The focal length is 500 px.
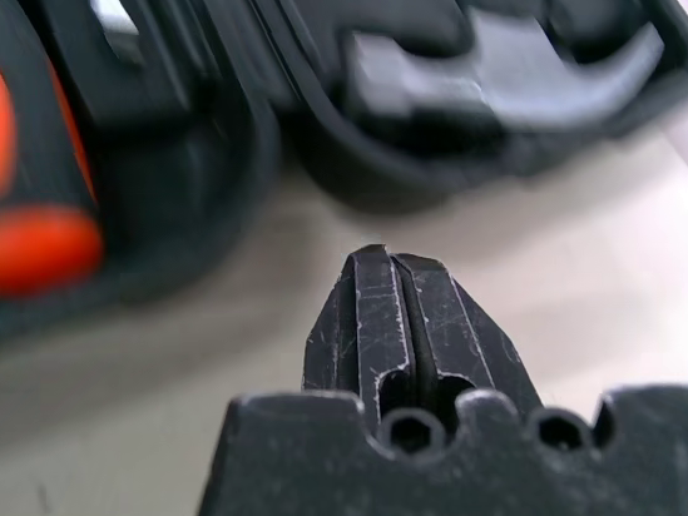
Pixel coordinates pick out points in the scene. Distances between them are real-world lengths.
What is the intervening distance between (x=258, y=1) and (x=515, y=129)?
72 mm

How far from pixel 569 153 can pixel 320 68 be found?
0.069 m

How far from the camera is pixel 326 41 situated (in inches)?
4.77

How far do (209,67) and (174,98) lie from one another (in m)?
0.011

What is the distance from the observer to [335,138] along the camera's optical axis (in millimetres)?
106

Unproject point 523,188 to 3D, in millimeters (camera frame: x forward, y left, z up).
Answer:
(147, -54, 21)

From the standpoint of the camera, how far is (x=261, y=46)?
11.2cm

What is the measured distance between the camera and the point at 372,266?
0.280 feet

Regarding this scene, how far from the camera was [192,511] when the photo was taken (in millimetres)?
90

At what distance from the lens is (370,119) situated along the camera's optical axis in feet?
0.387

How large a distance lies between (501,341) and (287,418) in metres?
0.037

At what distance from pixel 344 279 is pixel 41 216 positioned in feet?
0.176

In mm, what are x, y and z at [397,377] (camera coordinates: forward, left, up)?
(62, -7, -15)

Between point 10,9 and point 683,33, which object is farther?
point 683,33

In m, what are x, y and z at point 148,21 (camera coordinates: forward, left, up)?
(0.115, 0.046, 0.056)

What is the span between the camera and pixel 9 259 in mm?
82

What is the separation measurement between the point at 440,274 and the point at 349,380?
0.029 m

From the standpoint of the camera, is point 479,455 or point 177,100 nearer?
point 479,455

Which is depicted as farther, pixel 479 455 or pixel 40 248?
pixel 40 248

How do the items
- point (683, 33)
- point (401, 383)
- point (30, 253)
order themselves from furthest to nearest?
1. point (683, 33)
2. point (30, 253)
3. point (401, 383)

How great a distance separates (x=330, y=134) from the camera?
0.347ft

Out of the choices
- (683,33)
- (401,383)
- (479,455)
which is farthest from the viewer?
(683,33)

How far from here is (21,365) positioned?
0.092m
